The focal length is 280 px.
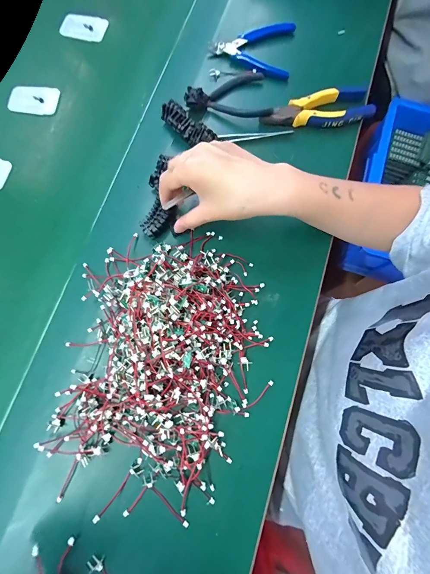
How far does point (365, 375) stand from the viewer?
0.252 meters

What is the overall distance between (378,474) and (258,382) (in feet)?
0.433

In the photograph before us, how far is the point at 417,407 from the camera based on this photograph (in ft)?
0.690

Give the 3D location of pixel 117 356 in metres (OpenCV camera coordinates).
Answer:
(-0.108, 0.076, 0.303)

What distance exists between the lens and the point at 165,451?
29.5 centimetres

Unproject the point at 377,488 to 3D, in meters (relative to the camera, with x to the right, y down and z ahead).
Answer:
(0.128, 0.158, 0.216)

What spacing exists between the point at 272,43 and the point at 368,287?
0.685 m

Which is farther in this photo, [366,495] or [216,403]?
[216,403]

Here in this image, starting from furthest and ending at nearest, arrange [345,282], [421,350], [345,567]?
[345,282] → [345,567] → [421,350]

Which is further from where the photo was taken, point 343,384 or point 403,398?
point 343,384

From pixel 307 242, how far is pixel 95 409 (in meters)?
0.311

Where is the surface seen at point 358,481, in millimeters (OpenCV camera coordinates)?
(121, 163, 232)

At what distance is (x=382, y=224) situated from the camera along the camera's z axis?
305 millimetres

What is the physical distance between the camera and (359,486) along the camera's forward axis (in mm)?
229

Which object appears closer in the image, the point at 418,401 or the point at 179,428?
the point at 418,401

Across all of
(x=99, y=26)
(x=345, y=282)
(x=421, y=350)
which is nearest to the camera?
(x=421, y=350)

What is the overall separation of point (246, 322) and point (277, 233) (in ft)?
0.398

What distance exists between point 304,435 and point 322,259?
0.239 metres

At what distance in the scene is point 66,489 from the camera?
29.2cm

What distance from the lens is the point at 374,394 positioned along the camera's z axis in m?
0.241

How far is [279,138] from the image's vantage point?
1.269 ft

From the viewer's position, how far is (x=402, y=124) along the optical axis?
67.7 cm

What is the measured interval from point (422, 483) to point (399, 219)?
24.1cm
